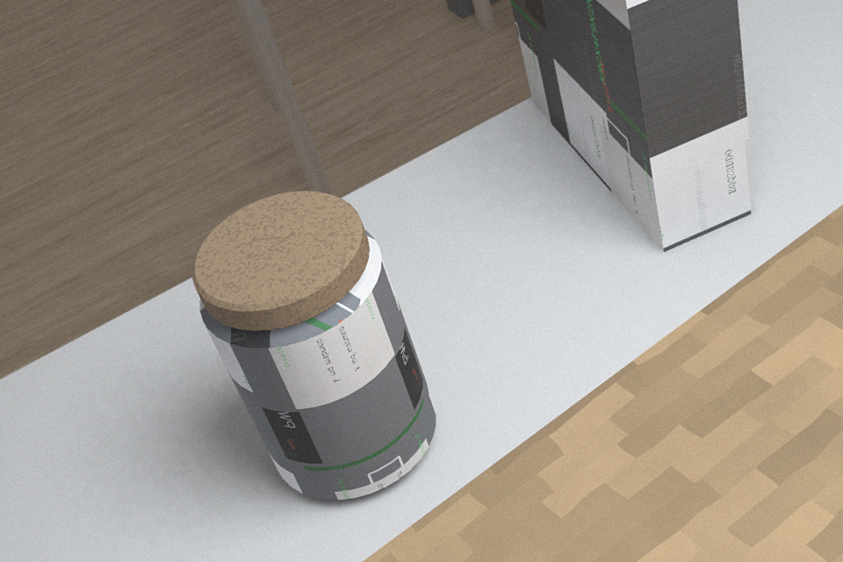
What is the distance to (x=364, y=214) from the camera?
0.733 m

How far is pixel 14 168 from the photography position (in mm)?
2158

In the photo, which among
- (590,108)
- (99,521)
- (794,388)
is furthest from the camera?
(590,108)

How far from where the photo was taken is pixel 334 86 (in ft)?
6.889

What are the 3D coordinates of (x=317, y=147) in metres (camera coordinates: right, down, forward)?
(-0.167, -0.215, 1.975)

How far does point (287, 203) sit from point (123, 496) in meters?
0.181

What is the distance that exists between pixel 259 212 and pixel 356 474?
0.126 meters

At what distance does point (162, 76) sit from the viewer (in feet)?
7.456

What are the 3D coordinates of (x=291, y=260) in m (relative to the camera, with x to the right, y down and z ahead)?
(-0.054, -0.009, 0.509)

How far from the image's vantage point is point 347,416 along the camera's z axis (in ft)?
1.748

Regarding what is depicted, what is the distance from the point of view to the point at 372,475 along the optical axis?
1.835 feet

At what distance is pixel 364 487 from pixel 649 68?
0.234 meters

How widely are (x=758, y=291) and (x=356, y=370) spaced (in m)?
0.215

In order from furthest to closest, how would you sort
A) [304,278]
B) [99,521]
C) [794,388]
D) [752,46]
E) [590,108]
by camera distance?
1. [752,46]
2. [590,108]
3. [99,521]
4. [794,388]
5. [304,278]

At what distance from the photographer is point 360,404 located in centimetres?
53.2

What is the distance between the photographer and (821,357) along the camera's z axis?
56.8 centimetres

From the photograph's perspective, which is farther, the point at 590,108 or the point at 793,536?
the point at 590,108

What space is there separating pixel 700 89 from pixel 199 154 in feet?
5.060

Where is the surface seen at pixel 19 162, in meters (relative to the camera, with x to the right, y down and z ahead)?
(-0.706, -0.208, 2.167)

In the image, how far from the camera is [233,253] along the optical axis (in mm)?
522

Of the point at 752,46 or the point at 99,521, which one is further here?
the point at 752,46

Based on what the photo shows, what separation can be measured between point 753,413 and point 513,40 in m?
1.583
